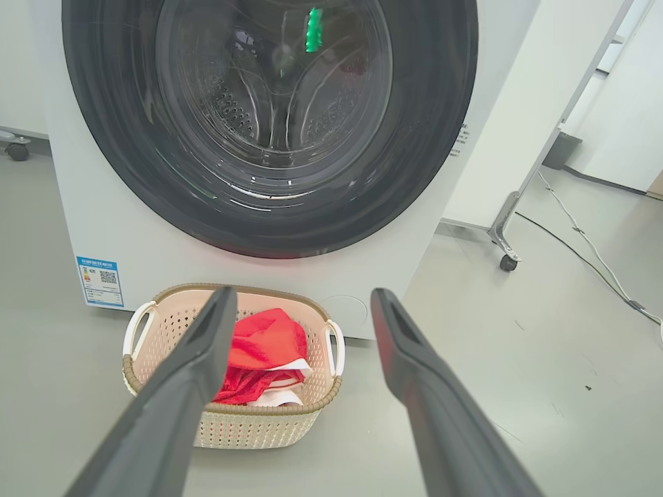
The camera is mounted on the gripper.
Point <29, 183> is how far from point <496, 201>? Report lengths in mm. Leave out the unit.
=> 1448
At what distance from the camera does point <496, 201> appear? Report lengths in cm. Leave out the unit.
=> 122.3
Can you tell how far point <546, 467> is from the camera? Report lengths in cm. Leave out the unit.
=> 55.2
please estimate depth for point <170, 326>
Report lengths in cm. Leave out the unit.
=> 50.5
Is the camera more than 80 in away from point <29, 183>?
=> no
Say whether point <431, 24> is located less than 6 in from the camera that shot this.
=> no
